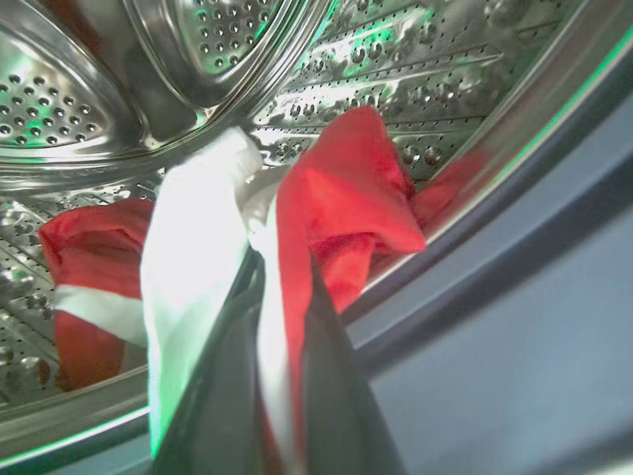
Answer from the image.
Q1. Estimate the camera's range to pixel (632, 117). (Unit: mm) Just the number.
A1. 104

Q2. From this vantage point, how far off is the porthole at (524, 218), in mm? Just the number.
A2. 130

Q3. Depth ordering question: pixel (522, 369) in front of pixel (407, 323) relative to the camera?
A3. Yep.

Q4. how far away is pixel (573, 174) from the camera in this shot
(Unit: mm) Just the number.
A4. 118

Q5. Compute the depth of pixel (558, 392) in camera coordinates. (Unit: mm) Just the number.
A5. 116

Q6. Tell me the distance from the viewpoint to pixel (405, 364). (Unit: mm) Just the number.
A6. 148

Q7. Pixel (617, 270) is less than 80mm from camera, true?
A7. Nope.

